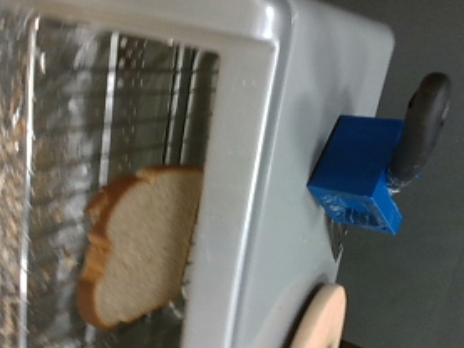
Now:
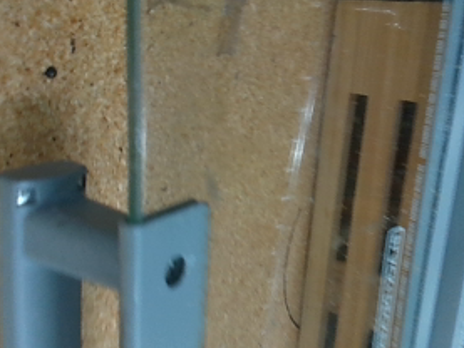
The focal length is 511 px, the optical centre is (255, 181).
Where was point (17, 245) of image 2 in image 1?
out of view
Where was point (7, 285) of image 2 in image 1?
out of view
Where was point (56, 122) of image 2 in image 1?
out of view
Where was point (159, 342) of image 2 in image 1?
out of view
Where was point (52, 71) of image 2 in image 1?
out of view
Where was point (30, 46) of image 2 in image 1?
out of view
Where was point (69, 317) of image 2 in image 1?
out of view
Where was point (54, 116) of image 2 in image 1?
out of view
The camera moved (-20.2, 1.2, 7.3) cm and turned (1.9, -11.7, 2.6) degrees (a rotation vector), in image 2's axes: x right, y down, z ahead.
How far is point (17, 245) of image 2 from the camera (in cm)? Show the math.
Same point in image 1: out of view, so can't triangulate
Estimated depth ≈ 12.3 cm
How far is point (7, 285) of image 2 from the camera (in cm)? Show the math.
Same point in image 1: out of view, so can't triangulate
Estimated depth ≈ 12.7 cm
